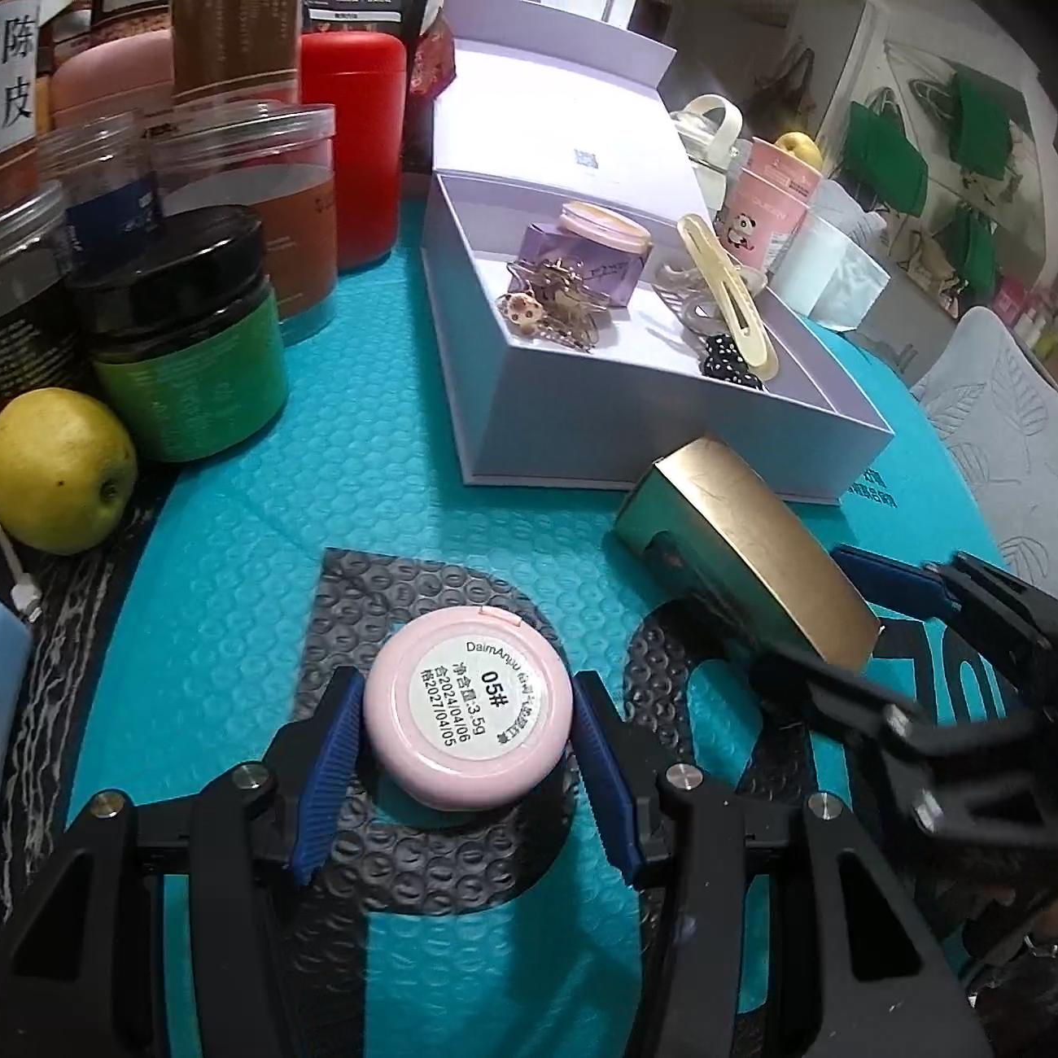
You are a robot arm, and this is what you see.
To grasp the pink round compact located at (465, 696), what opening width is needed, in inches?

approximately 1.8 inches

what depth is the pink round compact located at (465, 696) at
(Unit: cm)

approximately 10.4 centimetres

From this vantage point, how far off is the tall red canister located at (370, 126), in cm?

approximately 19.2 centimetres

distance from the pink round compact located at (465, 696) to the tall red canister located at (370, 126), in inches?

approximately 10.9 inches

